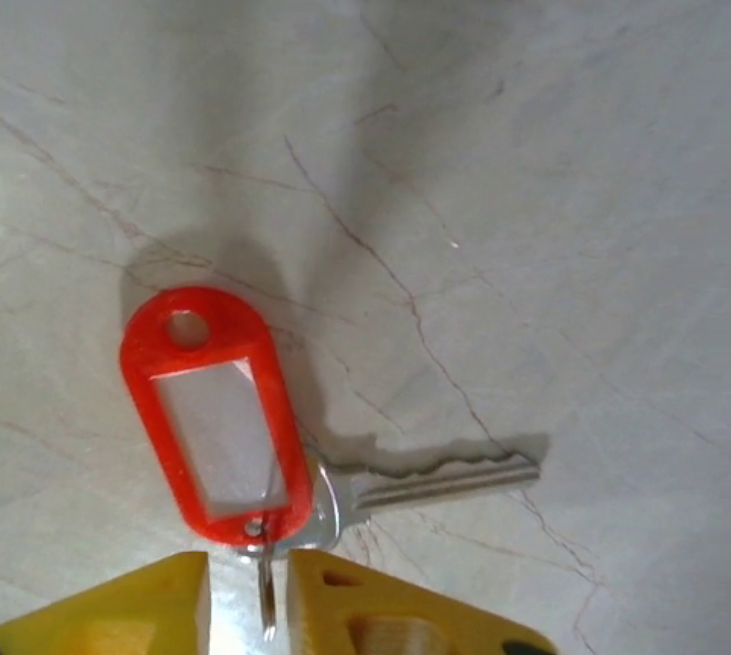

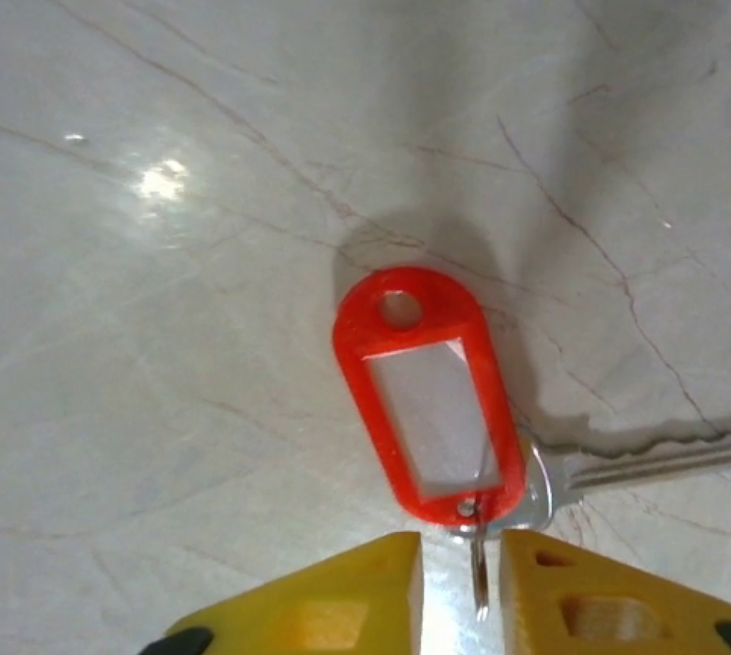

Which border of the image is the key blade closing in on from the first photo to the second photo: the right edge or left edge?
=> right edge
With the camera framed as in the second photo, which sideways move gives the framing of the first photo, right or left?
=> right
